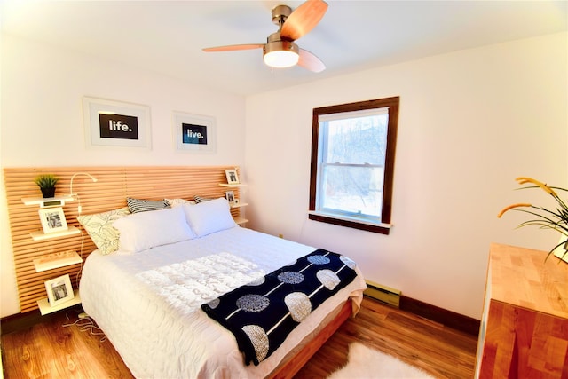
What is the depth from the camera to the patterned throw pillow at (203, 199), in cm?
316.8
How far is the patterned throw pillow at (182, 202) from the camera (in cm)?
290.5
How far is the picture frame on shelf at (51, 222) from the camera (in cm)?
207.6
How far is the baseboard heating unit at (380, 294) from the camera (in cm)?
259.0
